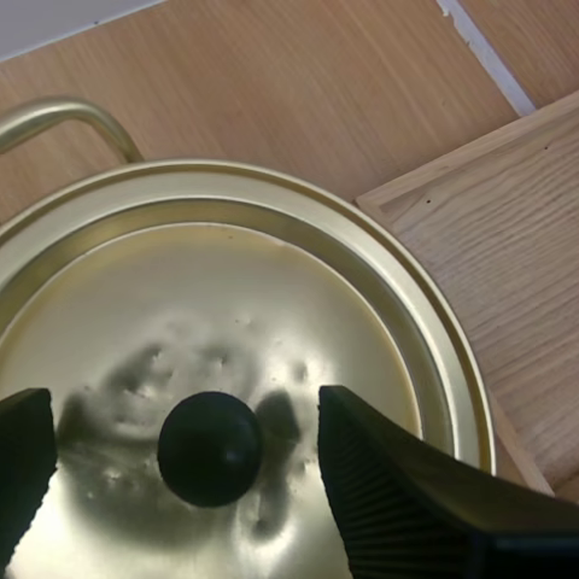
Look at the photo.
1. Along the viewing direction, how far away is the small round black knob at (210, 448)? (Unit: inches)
I'd say 4.1 in.
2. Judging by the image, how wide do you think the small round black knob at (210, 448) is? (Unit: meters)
Probably around 0.024 m.
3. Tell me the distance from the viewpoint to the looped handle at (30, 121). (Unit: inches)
5.1 in or so.
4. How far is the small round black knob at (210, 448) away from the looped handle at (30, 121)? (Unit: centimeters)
Somewhere around 10.0 cm.
